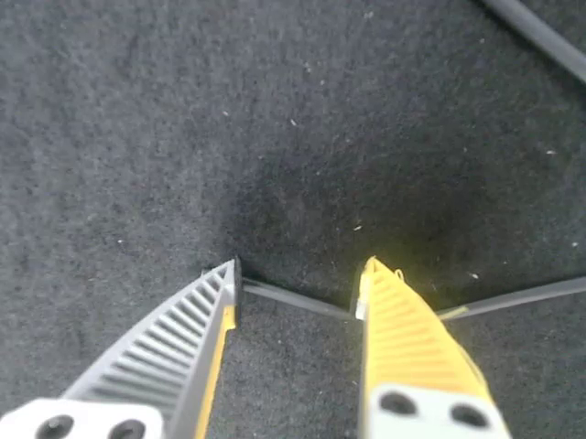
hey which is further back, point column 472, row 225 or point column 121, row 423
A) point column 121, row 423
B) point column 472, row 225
B
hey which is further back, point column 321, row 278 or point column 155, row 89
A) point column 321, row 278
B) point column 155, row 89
A
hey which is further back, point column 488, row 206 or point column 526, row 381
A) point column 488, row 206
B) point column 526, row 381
B
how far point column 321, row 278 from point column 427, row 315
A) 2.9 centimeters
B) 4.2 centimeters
B
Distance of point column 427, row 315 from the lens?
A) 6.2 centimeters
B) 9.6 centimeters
B
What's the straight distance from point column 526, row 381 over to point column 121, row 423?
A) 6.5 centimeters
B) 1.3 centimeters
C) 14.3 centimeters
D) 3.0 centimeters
C
